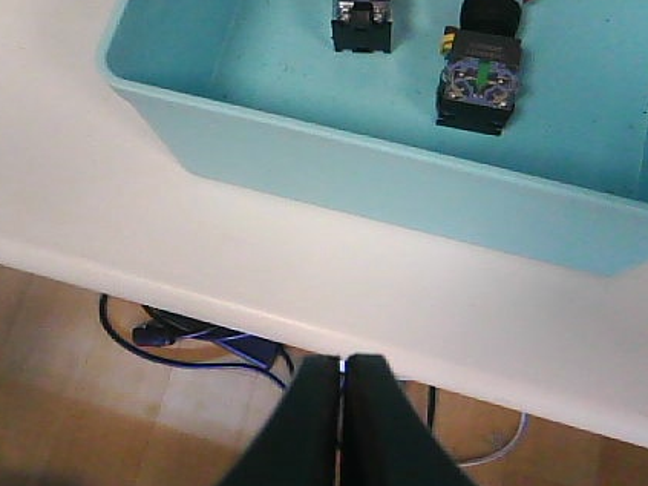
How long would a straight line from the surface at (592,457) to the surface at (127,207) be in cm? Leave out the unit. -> 87.1
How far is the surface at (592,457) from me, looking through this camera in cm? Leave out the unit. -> 104.0
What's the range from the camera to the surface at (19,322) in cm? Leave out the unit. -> 111.6
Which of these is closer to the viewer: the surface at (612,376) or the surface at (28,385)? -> surface at (612,376)
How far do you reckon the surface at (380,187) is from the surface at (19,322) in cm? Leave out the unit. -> 94.1
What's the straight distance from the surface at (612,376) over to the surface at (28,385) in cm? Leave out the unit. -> 94.2
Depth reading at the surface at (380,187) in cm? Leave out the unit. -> 31.1
